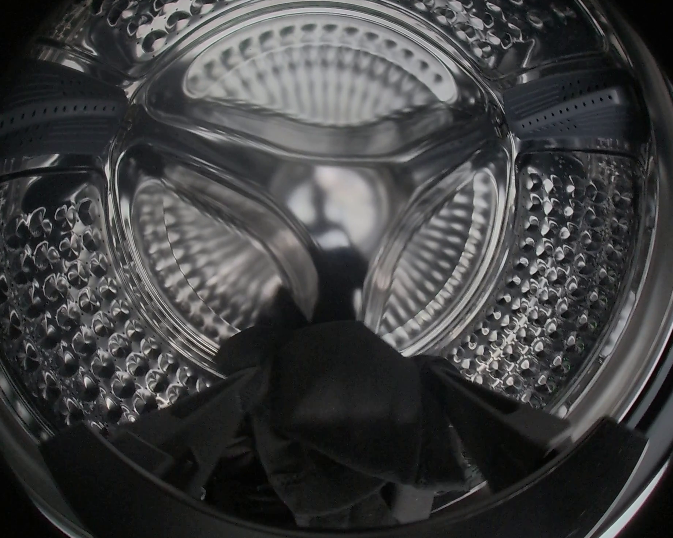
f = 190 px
The spot at (293, 99) sits 12.0 cm from the camera.
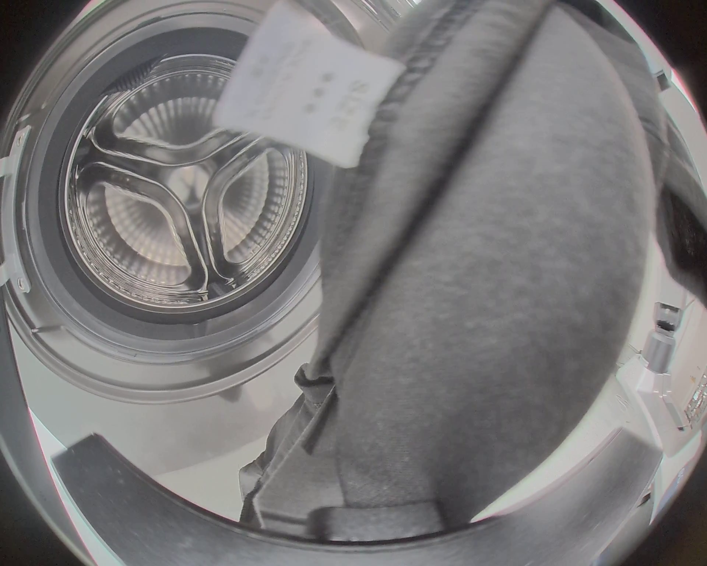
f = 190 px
The spot at (296, 281) sits 23.5 cm from the camera.
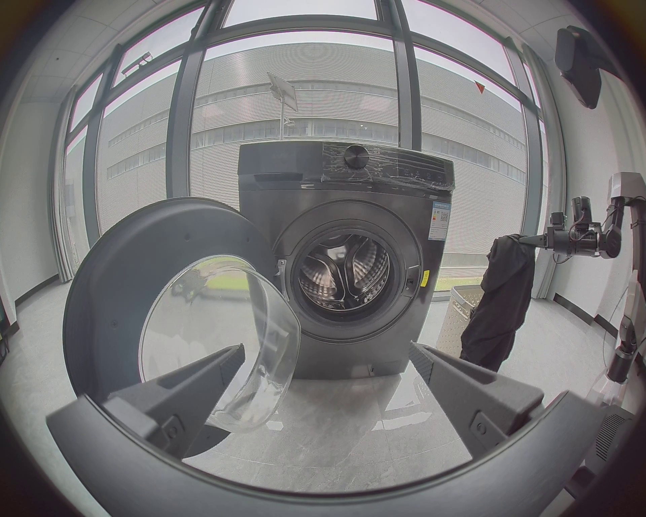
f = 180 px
The spot at (182, 281) sits 18.4 cm from the camera.
